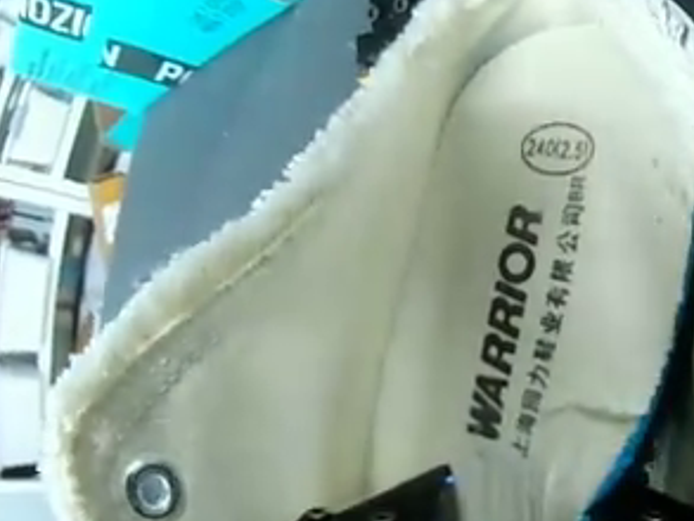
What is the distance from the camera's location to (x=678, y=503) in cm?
6.7

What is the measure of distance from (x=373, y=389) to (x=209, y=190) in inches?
8.09

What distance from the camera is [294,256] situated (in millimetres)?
86

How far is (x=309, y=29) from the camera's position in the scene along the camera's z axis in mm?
237

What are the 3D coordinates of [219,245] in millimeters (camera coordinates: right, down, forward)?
(-21, -3, 79)

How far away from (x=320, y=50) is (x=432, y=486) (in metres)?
0.195

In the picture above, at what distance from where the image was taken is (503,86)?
4.04 inches

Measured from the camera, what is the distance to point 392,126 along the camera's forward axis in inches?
3.70

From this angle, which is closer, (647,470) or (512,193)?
(647,470)

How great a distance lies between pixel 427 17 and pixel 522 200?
0.043 meters

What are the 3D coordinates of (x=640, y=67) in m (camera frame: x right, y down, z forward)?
(0.054, -0.040, 0.080)

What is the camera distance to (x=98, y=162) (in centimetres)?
177.7

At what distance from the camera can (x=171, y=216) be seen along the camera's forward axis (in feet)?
1.059

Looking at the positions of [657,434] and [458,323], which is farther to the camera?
[458,323]

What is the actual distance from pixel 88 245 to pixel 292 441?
2.368 meters

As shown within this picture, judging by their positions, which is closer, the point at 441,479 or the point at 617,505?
the point at 617,505

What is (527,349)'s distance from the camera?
94 mm

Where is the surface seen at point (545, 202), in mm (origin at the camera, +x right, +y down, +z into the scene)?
(40, -12, 95)

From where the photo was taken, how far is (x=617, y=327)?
83 millimetres

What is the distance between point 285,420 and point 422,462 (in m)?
0.034

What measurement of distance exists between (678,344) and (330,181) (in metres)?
0.070
